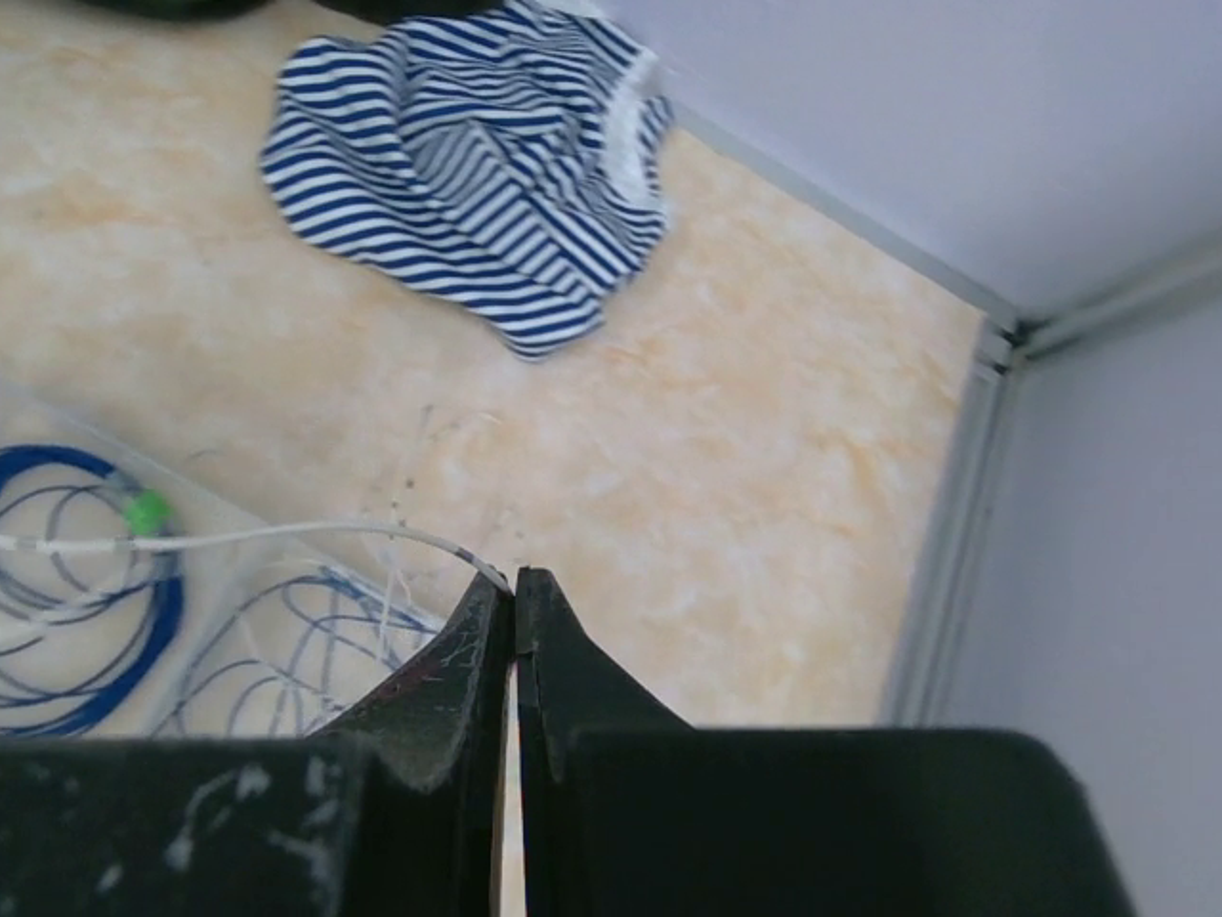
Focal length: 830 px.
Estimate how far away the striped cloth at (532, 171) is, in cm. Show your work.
Actual size ≈ 23.2 cm
Edges: (301, 48), (658, 239)
Apparent size = √((658 - 301)² + (239 - 48)²) = 405 px
Distance from the camera = focal length · actual size / apparent size = 830 · 23.2 / 405 = 47.5 cm
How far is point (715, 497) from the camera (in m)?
0.505
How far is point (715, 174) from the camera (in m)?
0.559
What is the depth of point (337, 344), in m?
0.460
